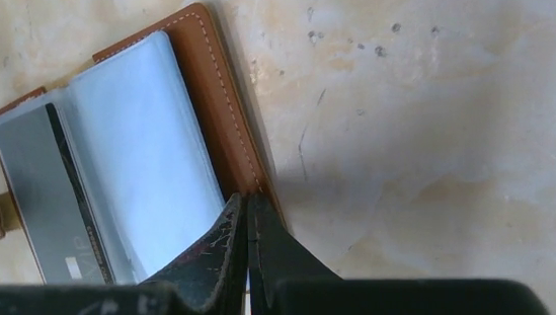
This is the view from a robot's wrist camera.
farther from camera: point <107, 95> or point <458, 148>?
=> point <107, 95>
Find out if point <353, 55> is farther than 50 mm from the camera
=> yep
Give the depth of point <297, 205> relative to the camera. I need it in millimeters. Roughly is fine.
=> 149
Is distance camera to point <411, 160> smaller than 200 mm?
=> yep
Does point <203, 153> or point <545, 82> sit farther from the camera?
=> point <203, 153>
